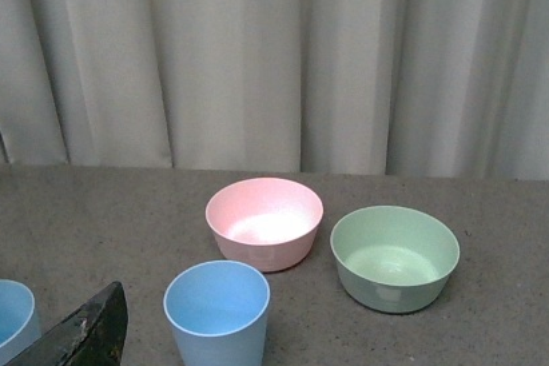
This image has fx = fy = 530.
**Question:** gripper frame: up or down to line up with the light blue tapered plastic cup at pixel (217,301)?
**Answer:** down

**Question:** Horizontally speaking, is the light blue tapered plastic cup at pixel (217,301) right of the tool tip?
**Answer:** no

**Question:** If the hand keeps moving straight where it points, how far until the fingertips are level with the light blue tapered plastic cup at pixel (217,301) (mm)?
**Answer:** 245 mm

